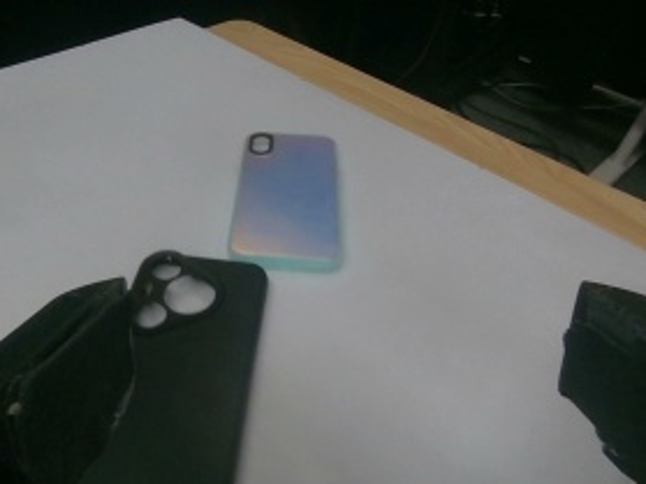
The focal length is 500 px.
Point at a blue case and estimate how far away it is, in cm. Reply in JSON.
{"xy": [285, 209], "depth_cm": 35.0}
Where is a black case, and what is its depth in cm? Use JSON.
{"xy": [188, 406], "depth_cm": 24.1}
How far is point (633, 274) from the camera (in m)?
0.338
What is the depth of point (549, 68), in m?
1.720
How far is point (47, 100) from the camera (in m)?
0.441
